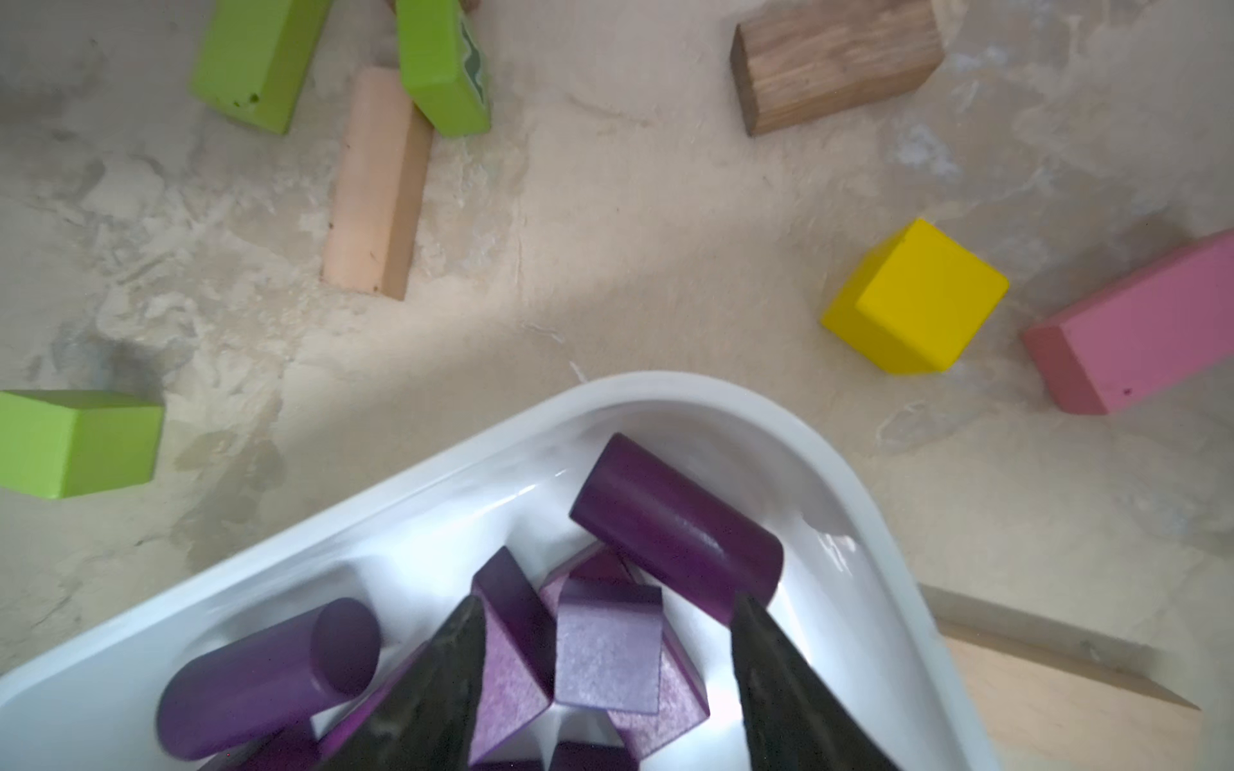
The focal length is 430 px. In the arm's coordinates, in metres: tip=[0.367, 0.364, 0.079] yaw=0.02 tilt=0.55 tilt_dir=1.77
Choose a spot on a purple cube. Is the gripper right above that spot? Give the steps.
Purple cube: at (608, 655)
Spot straight below the gripper: (626, 565)
Error right in the picture ≈ -0.004 m
Error up in the picture ≈ -0.023 m
Picture right, in the arm's axes = (cos(yaw), sin(yaw)) = (cos(0.02), sin(0.02)) = (1.000, 0.020)
Picture up, in the arm's axes = (-sin(yaw), cos(yaw)) = (-0.020, 1.000)
Move = error right · picture right + error up · picture up = -0.004 · (1.000, 0.020) + (-0.023) · (-0.020, 1.000) = (-0.004, -0.023) m
Goal = tip + move = (0.367, 0.364) + (-0.004, -0.023) = (0.363, 0.341) m
Distance to move = √((-0.004)² + (-0.023)²) = 0.023 m
Lined up (within 0.02 m)? 0.023 ≥ 0.02, so no
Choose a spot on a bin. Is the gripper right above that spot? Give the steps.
Bin: at (861, 507)
Spot straight below the gripper: (626, 565)
Error right in the picture ≈ 0.051 m
Error up in the picture ≈ 0.027 m
Picture right, in the arm's axes = (cos(yaw), sin(yaw)) = (cos(0.02), sin(0.02)) = (1.000, 0.020)
Picture up, in the arm's axes = (-sin(yaw), cos(yaw)) = (-0.020, 1.000)
Move = error right · picture right + error up · picture up = 0.051 · (1.000, 0.020) + 0.027 · (-0.020, 1.000) = (0.050, 0.028) m
Goal = tip + move = (0.367, 0.364) + (0.050, 0.028) = (0.417, 0.392) m
Distance to move = √(0.050² + 0.028²) = 0.057 m
Lined up (within 0.02 m)? 0.057 ≥ 0.02, so no
